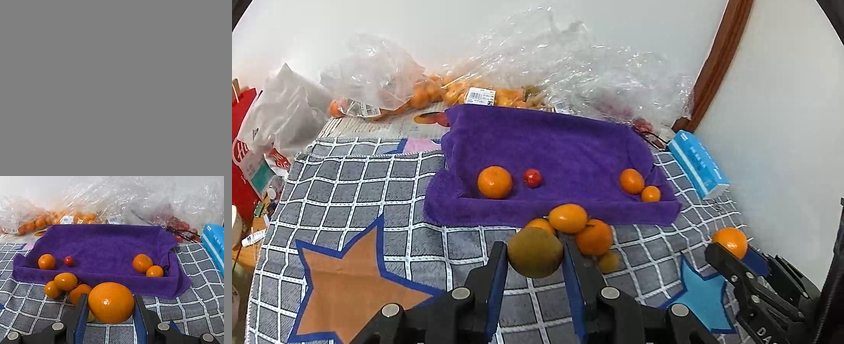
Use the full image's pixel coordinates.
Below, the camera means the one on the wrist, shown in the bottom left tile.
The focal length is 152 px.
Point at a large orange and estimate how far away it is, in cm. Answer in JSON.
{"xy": [111, 302], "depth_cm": 9.7}
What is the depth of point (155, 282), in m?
0.258
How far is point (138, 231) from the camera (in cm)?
41.5
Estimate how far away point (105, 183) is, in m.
0.453
